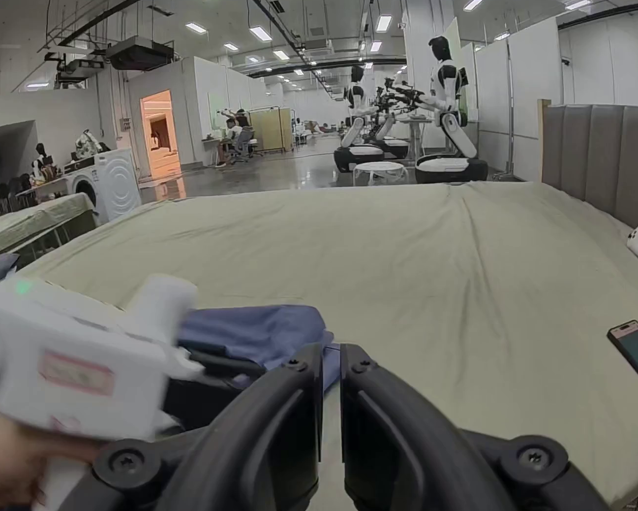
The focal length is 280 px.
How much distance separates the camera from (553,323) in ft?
0.95

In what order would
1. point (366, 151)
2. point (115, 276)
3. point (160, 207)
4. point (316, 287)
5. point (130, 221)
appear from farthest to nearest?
point (366, 151) > point (160, 207) > point (130, 221) > point (115, 276) > point (316, 287)

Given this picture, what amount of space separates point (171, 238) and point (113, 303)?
1.089ft

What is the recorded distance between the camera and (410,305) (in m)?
0.39

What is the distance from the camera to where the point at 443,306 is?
0.38m

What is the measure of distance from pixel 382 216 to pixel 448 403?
58.2 centimetres

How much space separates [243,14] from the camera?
5838mm

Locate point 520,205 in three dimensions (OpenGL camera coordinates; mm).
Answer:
(641, 148, -732)

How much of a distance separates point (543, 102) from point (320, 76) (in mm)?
7783

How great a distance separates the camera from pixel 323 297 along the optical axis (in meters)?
0.44

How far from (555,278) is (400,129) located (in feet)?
17.75

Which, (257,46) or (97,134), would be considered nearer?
(97,134)

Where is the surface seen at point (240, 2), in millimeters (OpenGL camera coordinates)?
(-2248, 6838, -5357)

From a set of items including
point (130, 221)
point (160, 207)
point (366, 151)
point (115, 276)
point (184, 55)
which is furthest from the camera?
point (184, 55)

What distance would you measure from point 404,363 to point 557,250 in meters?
0.45

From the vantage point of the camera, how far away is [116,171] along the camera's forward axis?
2314mm

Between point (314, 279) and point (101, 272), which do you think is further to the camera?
point (101, 272)

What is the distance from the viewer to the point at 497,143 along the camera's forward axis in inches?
120.86

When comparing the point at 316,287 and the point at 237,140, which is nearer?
the point at 316,287

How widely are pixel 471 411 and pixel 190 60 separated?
27.417ft

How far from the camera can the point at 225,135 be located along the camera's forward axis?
6943 mm

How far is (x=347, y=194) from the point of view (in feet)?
3.33

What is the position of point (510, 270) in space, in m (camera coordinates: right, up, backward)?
(0.342, -0.033, -0.427)
